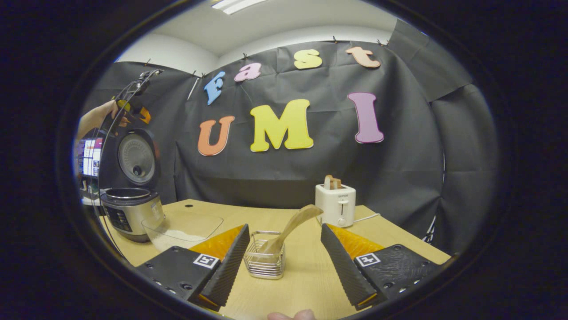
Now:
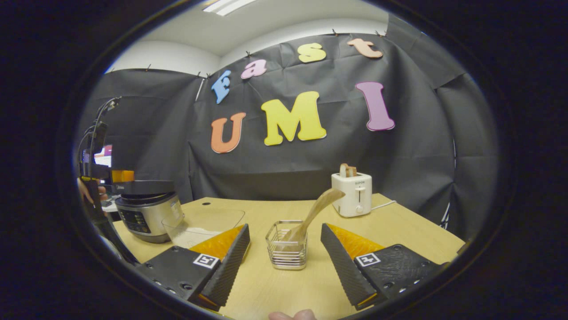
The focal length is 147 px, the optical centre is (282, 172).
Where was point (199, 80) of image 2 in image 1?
[194, 79]
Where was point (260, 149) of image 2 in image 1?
[245, 155]
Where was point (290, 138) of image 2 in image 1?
[276, 146]
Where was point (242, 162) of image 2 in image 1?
[227, 167]
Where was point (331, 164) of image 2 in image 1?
[316, 175]
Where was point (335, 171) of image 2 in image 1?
[319, 182]
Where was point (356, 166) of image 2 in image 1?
[341, 178]
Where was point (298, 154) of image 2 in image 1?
[283, 162]
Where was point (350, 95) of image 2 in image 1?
[341, 105]
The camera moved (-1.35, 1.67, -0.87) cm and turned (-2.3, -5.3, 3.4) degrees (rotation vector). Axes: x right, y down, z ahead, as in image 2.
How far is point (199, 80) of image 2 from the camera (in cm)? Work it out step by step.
Match in image 1: (194, 79)
Lens distortion: too large to triangulate
Depth ≈ 109.6 cm
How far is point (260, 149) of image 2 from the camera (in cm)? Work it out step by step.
Match in image 1: (245, 155)
Lens distortion: small
Corrected for the turn = (245, 155) rotated by (2.3, 5.3, -3.4) degrees = (258, 151)
Disparity in x = 258 − 260 = -2 px, too small to triangulate
Depth ≈ 83.7 cm
